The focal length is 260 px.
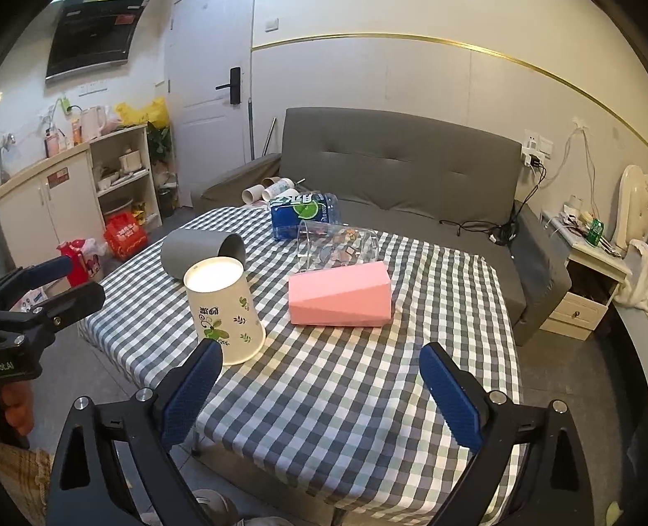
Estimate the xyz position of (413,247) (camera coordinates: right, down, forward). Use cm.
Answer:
(14.3, -2.6, 38.9)

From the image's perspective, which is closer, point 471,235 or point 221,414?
point 221,414

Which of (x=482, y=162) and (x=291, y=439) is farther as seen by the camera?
(x=482, y=162)

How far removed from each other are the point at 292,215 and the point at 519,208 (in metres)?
1.006

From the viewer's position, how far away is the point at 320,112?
1.075m

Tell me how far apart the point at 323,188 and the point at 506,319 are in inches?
41.27

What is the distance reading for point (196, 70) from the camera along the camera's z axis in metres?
1.237

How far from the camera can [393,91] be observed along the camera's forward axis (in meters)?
0.957

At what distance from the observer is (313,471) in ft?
0.436

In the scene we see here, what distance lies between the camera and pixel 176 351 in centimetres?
21.4

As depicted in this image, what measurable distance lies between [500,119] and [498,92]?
0.134 meters

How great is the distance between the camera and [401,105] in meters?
0.981

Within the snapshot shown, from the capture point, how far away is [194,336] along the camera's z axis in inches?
9.19

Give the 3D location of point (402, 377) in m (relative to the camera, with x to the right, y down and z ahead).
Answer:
(0.070, 0.100, 0.202)

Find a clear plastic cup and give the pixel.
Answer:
(337, 246)

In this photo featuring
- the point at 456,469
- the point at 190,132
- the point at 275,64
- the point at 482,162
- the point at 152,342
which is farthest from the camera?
the point at 190,132

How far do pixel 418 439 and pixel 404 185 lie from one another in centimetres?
104.3

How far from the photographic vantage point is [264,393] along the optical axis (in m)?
0.188
